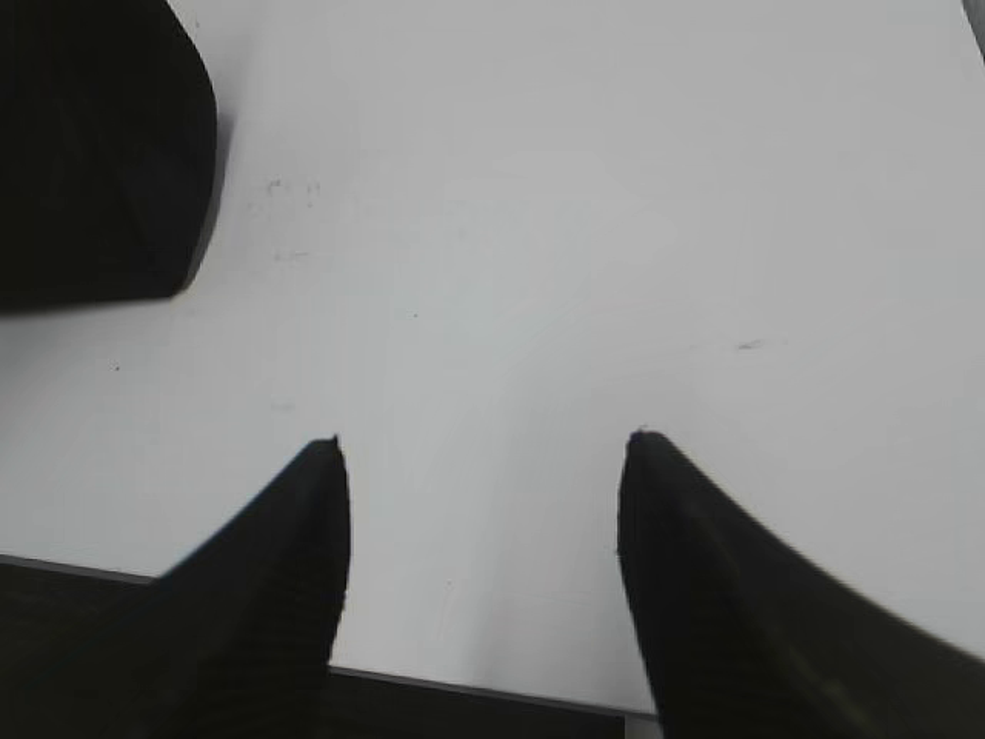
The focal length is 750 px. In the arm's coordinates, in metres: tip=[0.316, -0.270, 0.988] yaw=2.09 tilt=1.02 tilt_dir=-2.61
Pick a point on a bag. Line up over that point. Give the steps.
Bag: at (91, 153)
Going straight down, the gripper lands at: (492, 720)
Offset right in the image ≈ -0.179 m
Offset up in the image ≈ 0.223 m
Image right, in the arm's axes = (cos(yaw), sin(yaw)) = (cos(2.09), sin(2.09)) = (-0.496, 0.868)
Image up, in the arm's axes = (-sin(yaw), cos(yaw)) = (-0.868, -0.496)
Move = offset right × image right + offset up × image up = -0.179 × (-0.496, 0.868) + 0.223 × (-0.868, -0.496) = (-0.105, -0.266) m
Goal = tip + move = (0.316, -0.270) + (-0.105, -0.266) = (0.211, -0.536) m
Distance to move = √((-0.105)² + (-0.266)²) = 0.286 m
Lined up to begin with (within 0.02 m)? 0.286 ≥ 0.02, so no
